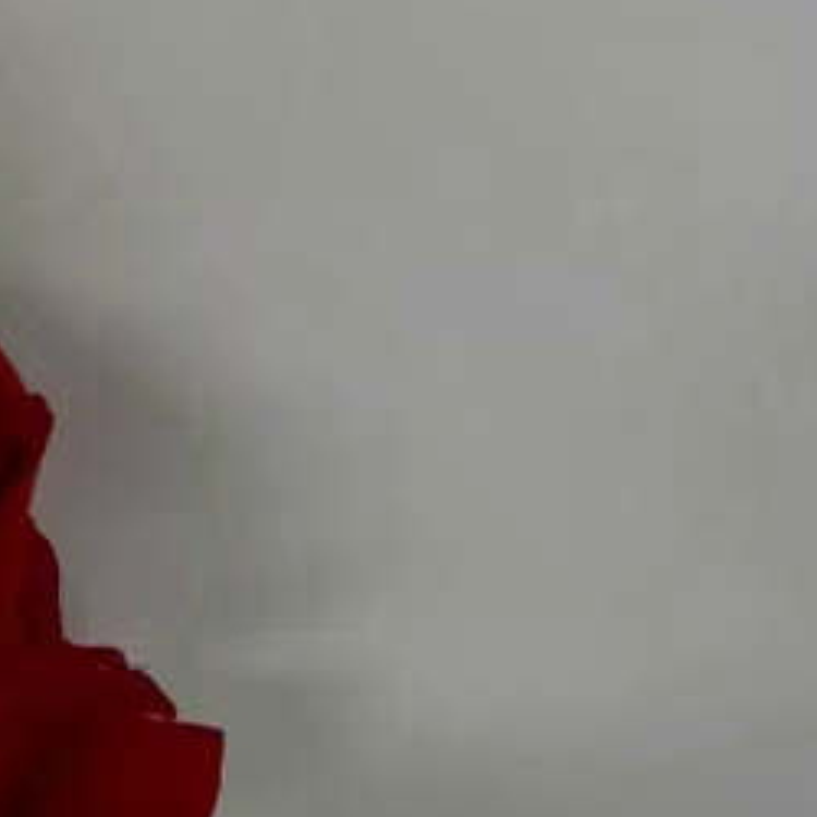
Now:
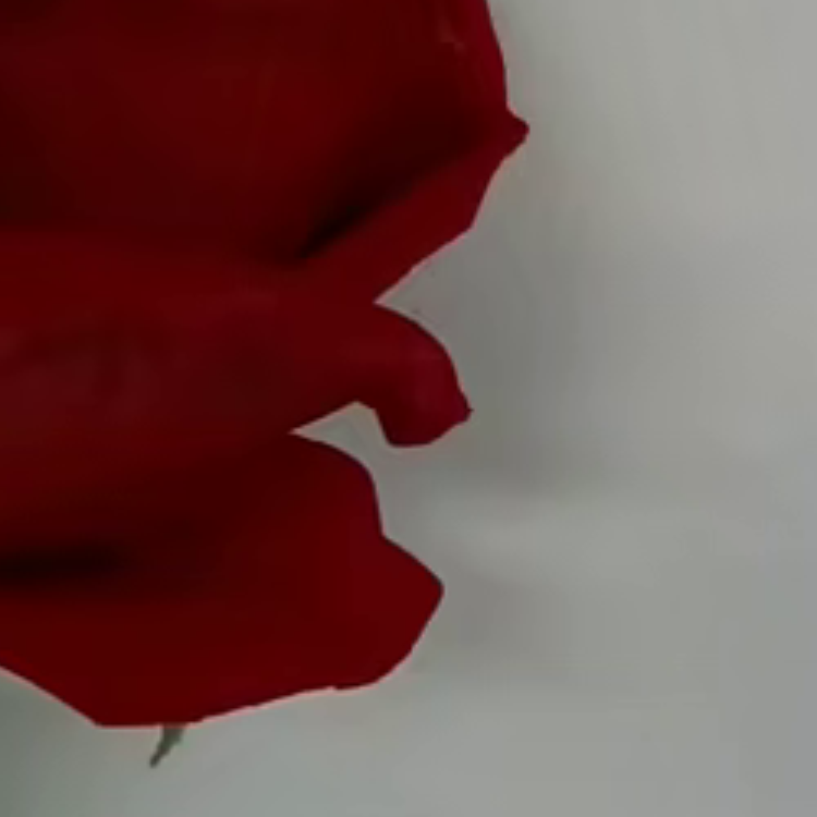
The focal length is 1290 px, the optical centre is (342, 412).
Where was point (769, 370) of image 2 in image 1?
[338, 586]
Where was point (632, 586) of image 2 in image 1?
[308, 778]
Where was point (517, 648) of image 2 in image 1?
out of view
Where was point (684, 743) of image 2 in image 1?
out of view
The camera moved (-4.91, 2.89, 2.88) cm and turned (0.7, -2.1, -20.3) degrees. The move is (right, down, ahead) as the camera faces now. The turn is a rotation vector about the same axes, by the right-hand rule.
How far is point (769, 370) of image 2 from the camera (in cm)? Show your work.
Same point in image 1: (338, 586)
Lens distortion: small
Corrected for the turn = (338, 586) rotated by (-0.7, 2.1, 20.3) degrees = (321, 598)
Shift in x = 321 - 769 = -448 px
Pixels from centre = 321 - 342 = -21 px
Depth = (focal length × move right - pixels from centre × move ahead) / shift = (1290 × (-4.91) - (-21) × 2.88) / (-448) = (-6333.9 - (-60.48)) / (-448) = -6273.42 / (-448) = 14.0 cm
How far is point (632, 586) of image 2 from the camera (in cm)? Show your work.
Same point in image 1: (308, 778)
Lens distortion: small
Corrected for the turn = (308, 778) rotated by (-0.7, 2.1, 20.3) degrees = (226, 768)
Shift in x = 226 - 632 = -406 px
Pixels from centre = 226 - 342 = -116 px
Depth = (focal length × move right - pixels from centre × move ahead) / shift = (1290 × (-4.91) - (-116) × 2.88) / (-406) = (-6333.9 - (-334.08)) / (-406) = -5999.82 / (-406) = 14.8 cm
